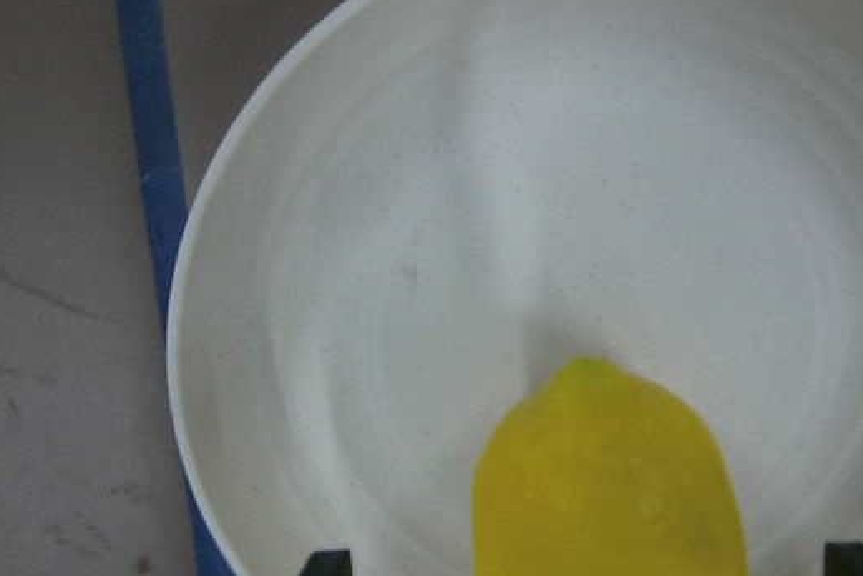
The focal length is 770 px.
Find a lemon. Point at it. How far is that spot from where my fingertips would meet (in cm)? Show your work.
Where the fingertips would meet: at (582, 563), depth ≈ 16.0 cm
Lemon: at (613, 560), depth ≈ 14.5 cm
Forward = object depth − fingertip depth = 14.5 − 16.0 = -1.5 cm
Right of the fingertips ≈ 0.5 cm
Down from the fingertips ≈ -0.6 cm
Straight-line distance = √(forward² + right² + down²) = √((-1.5)² + 0.5² + (-0.6)²) = 1.7 cm
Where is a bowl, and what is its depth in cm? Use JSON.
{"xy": [649, 140], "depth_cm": 18.5}
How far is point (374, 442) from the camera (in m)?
0.20
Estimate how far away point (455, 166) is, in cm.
18.4
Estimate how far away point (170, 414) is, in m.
0.20
